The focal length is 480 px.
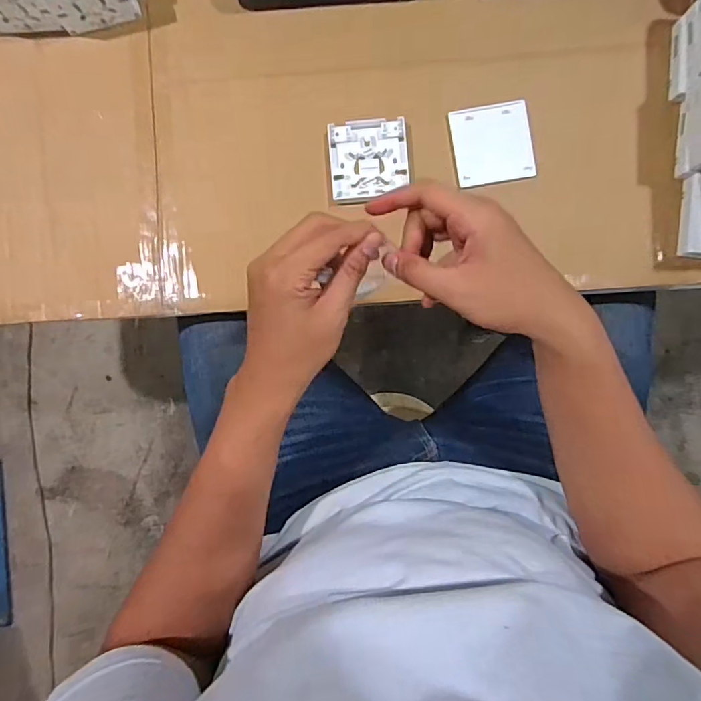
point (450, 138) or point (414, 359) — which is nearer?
point (450, 138)

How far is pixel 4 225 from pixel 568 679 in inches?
27.07

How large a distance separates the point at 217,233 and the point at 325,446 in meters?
0.275

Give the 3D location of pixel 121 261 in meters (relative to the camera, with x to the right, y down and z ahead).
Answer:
(-0.266, -0.103, 0.562)

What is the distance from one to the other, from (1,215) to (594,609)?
0.701 meters

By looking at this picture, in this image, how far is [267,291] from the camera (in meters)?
0.322

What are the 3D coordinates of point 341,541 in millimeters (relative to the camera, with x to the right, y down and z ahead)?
(-7, 152, 385)

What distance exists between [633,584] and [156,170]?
63.3cm

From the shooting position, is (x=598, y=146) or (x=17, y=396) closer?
(x=598, y=146)

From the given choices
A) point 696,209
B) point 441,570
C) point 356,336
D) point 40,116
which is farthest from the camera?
point 356,336

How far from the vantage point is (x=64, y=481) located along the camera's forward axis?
129.9 cm

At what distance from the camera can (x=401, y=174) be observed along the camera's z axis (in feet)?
1.780

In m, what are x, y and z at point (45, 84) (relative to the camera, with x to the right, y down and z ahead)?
(-0.365, -0.318, 0.579)

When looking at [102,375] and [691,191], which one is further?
[102,375]

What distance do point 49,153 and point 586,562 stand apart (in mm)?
727

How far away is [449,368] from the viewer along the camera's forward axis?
127.6cm

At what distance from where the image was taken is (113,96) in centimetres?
57.1

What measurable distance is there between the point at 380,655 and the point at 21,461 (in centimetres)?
138.0

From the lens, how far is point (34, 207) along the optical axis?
573 mm

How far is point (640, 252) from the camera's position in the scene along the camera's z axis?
54.3 centimetres

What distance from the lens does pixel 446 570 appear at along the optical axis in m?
0.334

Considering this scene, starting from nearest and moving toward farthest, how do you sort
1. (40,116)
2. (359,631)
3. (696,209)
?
1. (359,631)
2. (696,209)
3. (40,116)

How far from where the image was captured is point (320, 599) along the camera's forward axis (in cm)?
34.5
